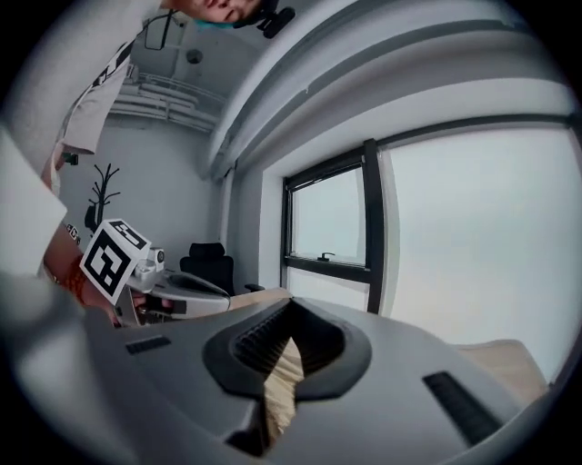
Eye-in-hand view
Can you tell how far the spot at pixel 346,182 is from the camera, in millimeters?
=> Approx. 992 millimeters
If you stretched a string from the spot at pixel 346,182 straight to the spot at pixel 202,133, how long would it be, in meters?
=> Approx. 2.335 meters
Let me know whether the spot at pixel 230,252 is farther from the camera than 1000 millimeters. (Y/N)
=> Y
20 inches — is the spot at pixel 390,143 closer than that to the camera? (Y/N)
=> N
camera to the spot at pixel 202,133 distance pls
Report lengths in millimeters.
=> Approx. 1727 millimeters
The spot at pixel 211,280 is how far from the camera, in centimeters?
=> Approx. 115.7 centimeters
